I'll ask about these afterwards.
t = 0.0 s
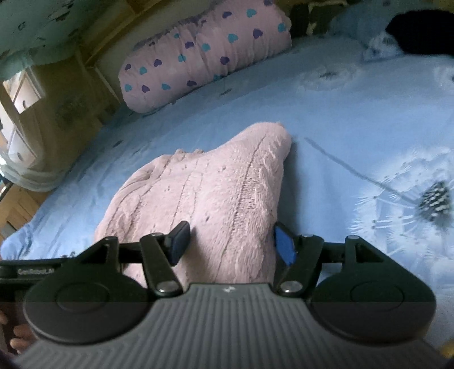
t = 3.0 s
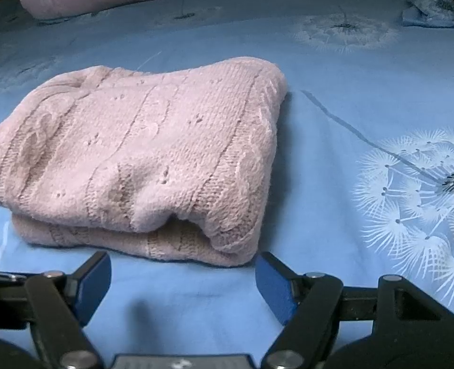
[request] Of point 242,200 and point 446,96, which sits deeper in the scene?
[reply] point 446,96
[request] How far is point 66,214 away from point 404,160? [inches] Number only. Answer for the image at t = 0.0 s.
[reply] 36.2
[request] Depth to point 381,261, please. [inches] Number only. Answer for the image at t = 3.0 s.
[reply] 6.8
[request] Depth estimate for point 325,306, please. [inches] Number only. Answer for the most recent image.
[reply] 3.1
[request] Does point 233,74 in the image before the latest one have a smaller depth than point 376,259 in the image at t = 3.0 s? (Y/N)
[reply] N.
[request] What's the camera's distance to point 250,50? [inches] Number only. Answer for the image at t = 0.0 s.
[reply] 30.3
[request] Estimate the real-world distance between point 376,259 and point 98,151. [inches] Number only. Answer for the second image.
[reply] 6.7
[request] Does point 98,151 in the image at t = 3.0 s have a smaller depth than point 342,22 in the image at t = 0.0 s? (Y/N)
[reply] Y.
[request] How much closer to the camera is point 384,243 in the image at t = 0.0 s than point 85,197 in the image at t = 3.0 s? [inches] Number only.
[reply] 1.8
